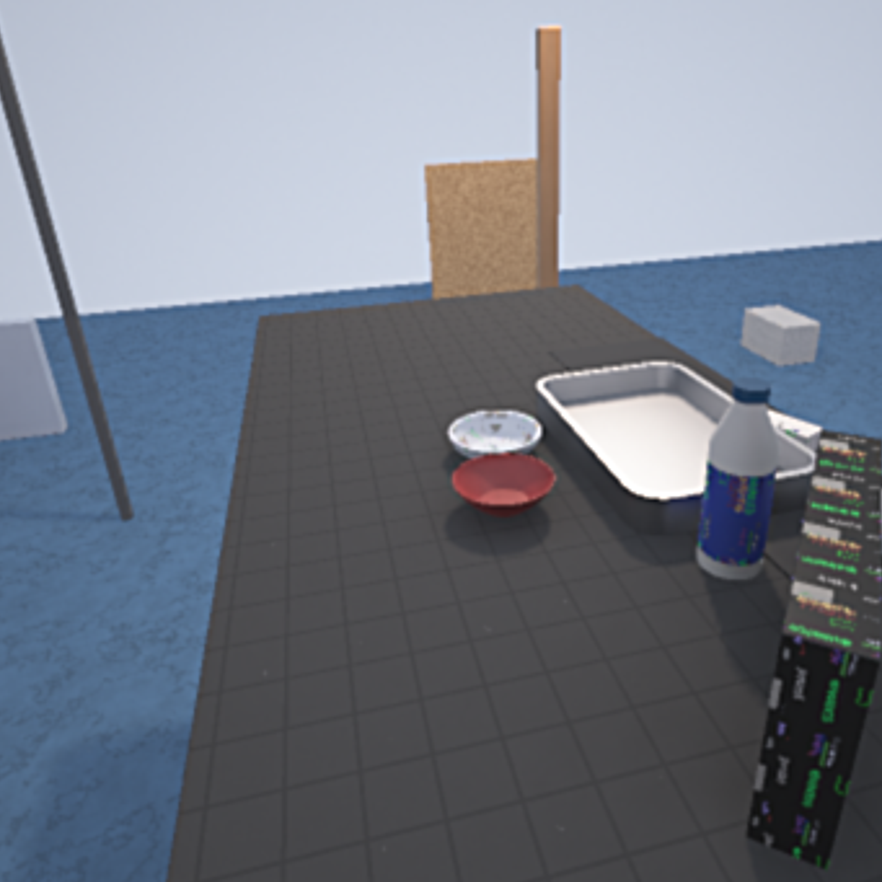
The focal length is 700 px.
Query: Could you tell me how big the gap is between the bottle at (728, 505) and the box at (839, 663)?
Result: 3.0 centimeters
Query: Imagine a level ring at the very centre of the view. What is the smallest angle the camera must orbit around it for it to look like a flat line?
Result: 27°
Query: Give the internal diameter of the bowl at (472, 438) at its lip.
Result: 10.3 centimeters
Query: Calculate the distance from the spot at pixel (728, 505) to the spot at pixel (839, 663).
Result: 26.6 centimeters
